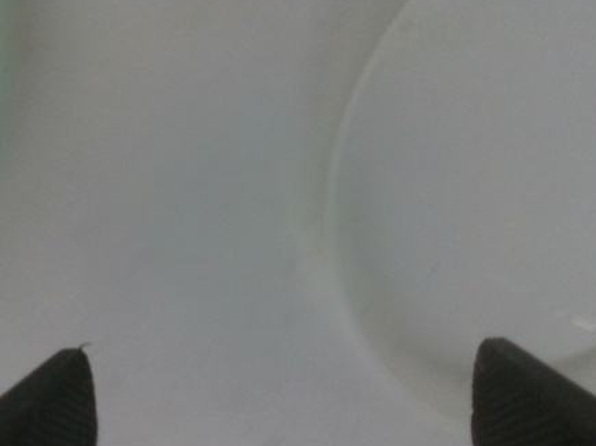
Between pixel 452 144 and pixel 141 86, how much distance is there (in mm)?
105

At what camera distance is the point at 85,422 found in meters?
0.110

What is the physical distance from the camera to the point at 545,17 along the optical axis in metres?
0.212

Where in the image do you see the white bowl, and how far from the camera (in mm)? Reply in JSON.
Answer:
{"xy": [510, 190], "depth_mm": 225}

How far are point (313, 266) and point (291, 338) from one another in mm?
27

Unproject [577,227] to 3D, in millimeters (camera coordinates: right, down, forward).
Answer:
(104, 2, 237)

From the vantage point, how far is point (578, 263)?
241mm

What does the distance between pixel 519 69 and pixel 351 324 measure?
105mm

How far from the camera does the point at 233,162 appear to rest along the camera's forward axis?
196mm

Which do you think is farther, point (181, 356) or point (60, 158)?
point (181, 356)

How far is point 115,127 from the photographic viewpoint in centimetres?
18.3

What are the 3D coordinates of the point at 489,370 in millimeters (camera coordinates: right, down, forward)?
(33, 26, 110)

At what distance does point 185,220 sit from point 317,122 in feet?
0.173

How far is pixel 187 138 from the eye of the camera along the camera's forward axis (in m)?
0.190

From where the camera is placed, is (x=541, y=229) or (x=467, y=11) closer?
(x=467, y=11)

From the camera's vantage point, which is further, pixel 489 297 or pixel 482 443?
pixel 489 297

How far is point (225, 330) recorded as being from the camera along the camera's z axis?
20.9 cm

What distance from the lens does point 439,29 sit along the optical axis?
0.203m
